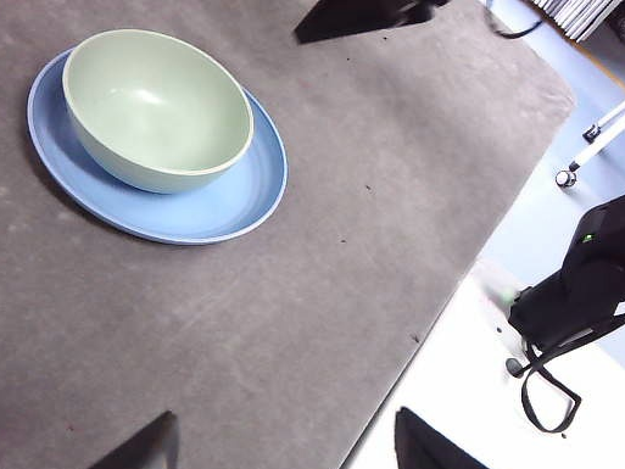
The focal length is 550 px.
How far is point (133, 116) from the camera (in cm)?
45.8
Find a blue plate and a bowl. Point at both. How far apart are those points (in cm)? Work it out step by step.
Blue plate: pixel (223, 210), depth: about 45.1 cm
Bowl: pixel (158, 112), depth: about 46.8 cm
Offset in the image plane: about 10.2 cm
Depth offset = 46.8 - 45.1 = 1.7 cm
Distance = sqrt(offset in the image plane^2 + depth offset^2) = sqrt(10.2^2 + 1.7^2) = 10.3 cm
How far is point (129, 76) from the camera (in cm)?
44.6
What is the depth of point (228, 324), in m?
0.406
